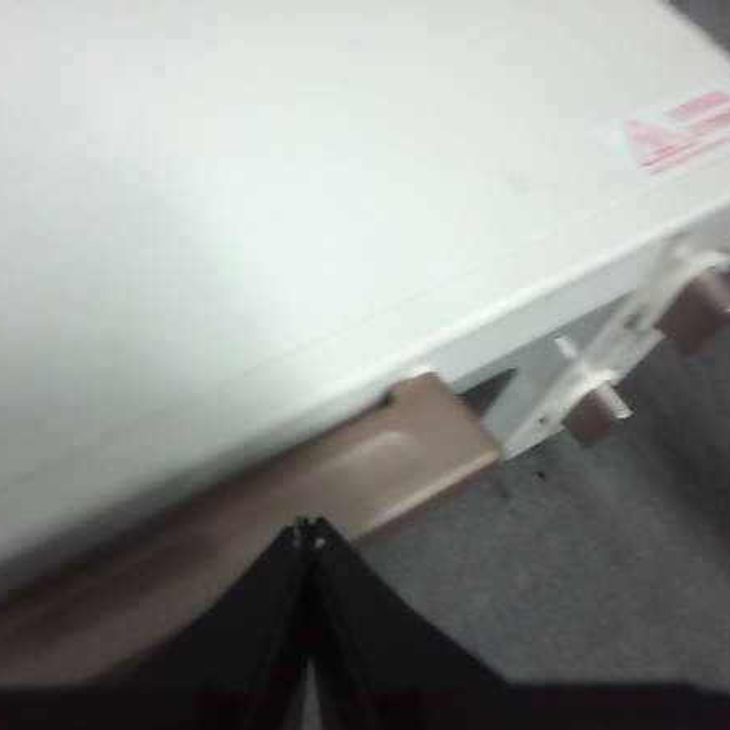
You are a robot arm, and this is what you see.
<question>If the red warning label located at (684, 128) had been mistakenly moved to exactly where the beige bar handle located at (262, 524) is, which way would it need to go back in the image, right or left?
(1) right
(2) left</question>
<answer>(1)</answer>
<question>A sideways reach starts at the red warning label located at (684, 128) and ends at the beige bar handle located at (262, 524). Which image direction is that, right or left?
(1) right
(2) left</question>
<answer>(2)</answer>
